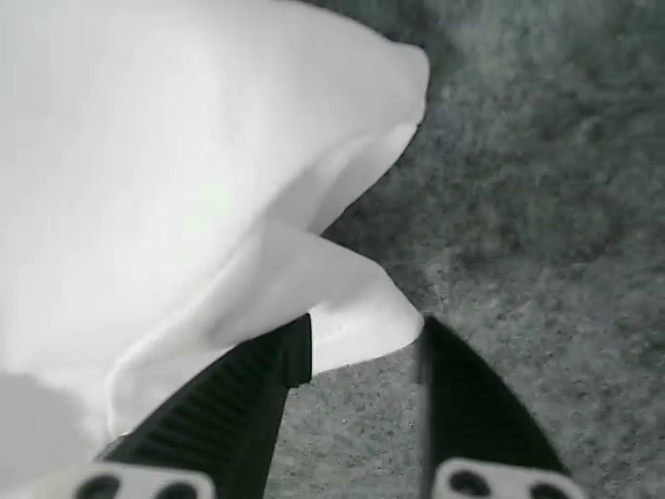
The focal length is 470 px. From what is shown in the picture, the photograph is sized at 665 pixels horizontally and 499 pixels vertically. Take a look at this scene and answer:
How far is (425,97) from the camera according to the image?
0.114 m

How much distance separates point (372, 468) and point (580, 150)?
0.142 metres

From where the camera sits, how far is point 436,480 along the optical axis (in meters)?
0.073

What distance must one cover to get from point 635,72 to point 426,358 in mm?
83

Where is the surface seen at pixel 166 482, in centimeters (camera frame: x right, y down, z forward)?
(-2.7, 3.6, 7.2)

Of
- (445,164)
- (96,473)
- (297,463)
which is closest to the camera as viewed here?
(96,473)

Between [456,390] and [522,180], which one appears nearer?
[456,390]

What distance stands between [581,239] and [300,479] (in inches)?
5.68

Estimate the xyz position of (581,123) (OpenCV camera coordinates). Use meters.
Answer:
(0.059, -0.031, 0.117)

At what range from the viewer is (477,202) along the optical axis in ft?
0.422

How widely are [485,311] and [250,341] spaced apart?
0.248 ft

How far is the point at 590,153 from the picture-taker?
120 mm

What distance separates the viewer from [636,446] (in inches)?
7.02

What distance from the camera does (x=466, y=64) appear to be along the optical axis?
0.110 m

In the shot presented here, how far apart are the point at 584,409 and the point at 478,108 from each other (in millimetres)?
119

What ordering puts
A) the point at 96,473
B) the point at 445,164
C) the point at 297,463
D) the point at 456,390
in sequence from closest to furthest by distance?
1. the point at 96,473
2. the point at 456,390
3. the point at 445,164
4. the point at 297,463

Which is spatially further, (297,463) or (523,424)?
(297,463)

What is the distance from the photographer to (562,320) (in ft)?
0.488

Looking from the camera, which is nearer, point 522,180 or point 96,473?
point 96,473

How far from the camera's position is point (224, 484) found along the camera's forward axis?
0.077 metres

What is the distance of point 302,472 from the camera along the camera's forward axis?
0.193m

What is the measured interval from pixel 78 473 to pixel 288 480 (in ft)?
0.464

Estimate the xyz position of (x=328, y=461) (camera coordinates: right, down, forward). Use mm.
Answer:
(-5, 85, 189)
